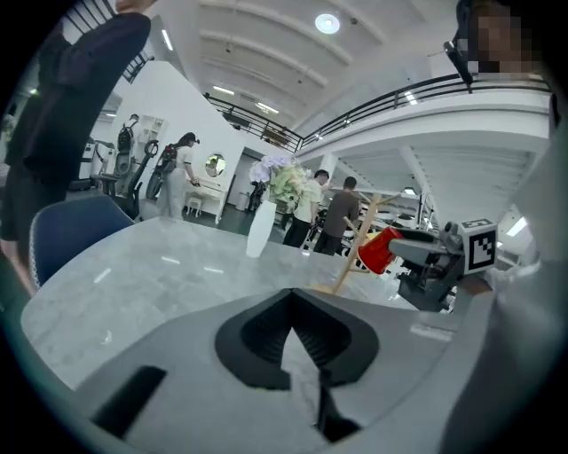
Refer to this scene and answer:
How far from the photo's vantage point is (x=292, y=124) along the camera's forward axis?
4.81m

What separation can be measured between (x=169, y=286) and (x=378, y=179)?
176.09 inches

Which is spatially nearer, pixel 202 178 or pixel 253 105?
pixel 202 178

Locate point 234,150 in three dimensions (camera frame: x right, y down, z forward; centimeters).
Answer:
(-128.2, -177.7, 287.2)

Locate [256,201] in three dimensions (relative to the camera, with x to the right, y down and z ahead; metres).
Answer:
(-1.229, -0.879, 5.196)

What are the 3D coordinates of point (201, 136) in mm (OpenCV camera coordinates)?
(-1924, -1948, 2385)

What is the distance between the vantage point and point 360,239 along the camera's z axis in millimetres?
324

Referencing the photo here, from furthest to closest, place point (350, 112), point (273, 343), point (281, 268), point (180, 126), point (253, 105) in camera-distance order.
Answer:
point (253, 105) → point (350, 112) → point (180, 126) → point (281, 268) → point (273, 343)

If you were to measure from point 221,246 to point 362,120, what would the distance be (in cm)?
351.3

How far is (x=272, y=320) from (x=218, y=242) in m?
0.48

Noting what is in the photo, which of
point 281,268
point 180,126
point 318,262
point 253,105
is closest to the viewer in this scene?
point 281,268

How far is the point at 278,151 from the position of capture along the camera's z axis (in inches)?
178.17

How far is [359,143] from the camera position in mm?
1948

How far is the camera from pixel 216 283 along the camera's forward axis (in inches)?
10.92

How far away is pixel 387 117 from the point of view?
53.65 inches

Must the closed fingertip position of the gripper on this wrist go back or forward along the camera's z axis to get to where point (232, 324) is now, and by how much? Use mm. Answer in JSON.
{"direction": "back", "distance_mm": 54}

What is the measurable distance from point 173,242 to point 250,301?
422mm

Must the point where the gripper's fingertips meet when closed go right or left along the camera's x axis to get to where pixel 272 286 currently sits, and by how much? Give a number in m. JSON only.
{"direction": "left", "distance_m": 0.050}

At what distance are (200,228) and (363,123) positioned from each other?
2.73 metres

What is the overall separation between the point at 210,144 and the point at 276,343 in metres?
3.57

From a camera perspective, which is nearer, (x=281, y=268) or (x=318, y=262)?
(x=281, y=268)

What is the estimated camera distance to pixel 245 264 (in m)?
0.41

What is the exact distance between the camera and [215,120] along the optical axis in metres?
2.41

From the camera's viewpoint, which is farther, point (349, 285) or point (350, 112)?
point (350, 112)

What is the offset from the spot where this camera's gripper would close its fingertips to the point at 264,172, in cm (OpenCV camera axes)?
(-8.0, -20.9, 27.6)

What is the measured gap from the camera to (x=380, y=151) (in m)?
2.12

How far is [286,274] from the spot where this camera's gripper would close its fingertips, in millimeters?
355
